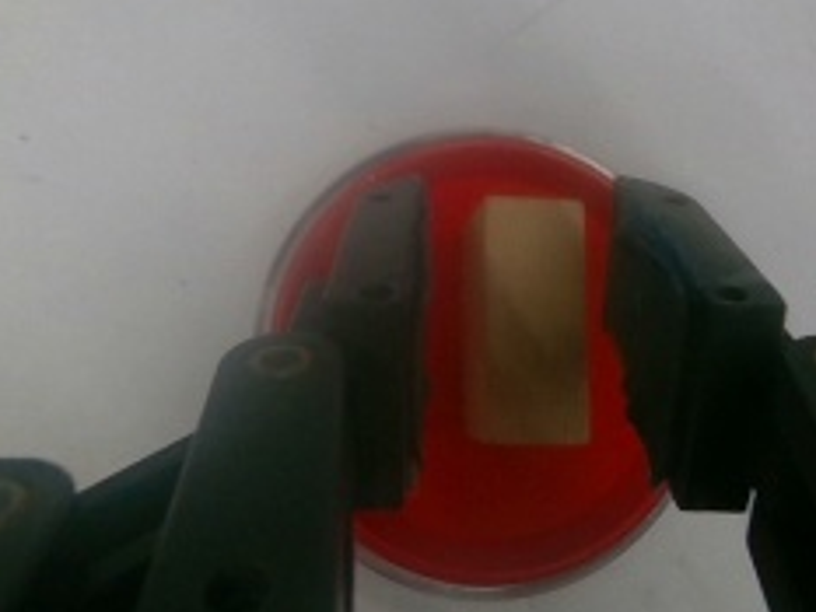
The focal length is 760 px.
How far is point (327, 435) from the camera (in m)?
0.063
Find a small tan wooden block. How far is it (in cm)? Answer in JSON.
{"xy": [523, 246], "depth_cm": 9.8}
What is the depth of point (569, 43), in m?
0.159
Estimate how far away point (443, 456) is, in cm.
12.4
